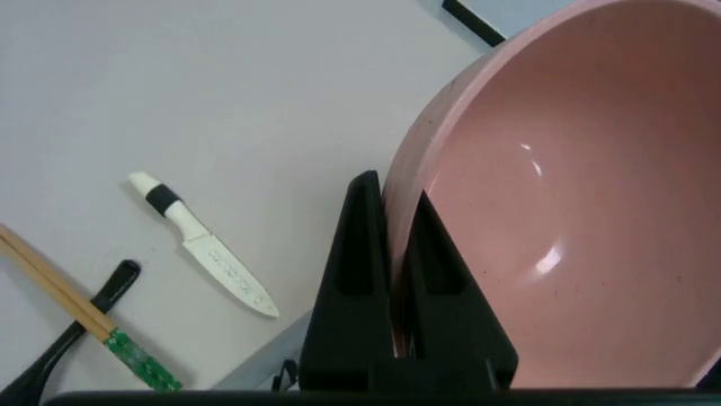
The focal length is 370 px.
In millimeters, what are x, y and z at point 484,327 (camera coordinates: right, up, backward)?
(23, -22, -68)

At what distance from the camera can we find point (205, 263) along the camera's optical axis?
337 mm

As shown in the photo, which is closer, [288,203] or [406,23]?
[288,203]

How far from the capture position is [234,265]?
343 mm

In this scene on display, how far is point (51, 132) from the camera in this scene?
1.236 feet

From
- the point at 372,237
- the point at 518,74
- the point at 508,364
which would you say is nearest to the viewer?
the point at 508,364

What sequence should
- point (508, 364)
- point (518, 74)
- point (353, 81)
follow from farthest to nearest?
point (353, 81)
point (518, 74)
point (508, 364)

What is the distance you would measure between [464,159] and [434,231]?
0.198 ft

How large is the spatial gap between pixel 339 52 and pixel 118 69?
0.301m

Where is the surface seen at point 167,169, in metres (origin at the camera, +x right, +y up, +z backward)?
(-0.203, 0.041, -0.388)

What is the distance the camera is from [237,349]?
31.5cm

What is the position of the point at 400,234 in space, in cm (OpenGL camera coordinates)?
(0.9, -0.6, -8.5)

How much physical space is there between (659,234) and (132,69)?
0.531m

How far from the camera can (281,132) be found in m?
0.455

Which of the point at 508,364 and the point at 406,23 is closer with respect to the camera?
the point at 508,364

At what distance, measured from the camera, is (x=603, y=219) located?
0.154 meters

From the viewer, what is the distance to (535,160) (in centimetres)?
15.0

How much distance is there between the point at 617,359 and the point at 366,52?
55.4 centimetres

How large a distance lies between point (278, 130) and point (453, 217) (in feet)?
1.164

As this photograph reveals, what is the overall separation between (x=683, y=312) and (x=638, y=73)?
94 millimetres

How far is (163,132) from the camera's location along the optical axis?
411 mm

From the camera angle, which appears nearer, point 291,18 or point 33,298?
point 33,298

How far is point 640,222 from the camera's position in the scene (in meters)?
0.150
